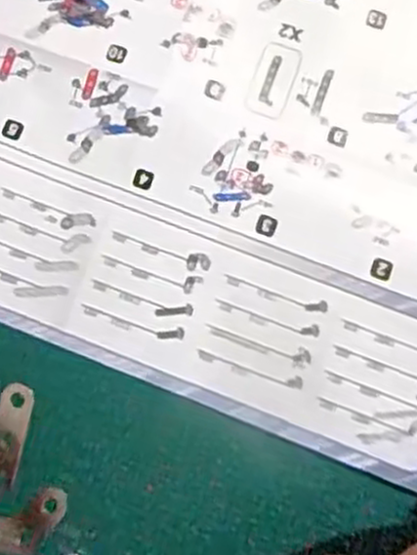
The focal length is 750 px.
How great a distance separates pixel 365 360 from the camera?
0.230 m

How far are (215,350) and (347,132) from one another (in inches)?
3.07

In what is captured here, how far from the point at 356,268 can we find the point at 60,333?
0.090 metres

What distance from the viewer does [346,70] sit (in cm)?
23.3

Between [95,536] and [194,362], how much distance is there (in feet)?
0.182

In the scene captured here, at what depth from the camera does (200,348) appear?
23.0 cm

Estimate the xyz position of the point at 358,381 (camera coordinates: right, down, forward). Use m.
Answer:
(0.043, 0.029, 0.230)

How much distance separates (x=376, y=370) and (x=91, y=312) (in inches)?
3.35

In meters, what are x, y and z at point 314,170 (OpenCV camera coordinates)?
(0.033, -0.033, 0.230)

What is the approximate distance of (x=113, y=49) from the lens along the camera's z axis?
0.747ft

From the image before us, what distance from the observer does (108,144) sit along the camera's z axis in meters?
0.229

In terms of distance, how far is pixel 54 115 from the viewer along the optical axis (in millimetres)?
229

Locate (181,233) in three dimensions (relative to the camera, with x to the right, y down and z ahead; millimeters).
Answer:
(-8, -13, 229)

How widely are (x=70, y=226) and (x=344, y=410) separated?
9.7 cm

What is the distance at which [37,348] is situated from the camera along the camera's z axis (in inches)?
8.99

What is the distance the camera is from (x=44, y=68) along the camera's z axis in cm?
22.8

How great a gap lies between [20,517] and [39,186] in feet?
0.310

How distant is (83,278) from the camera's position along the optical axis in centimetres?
22.8
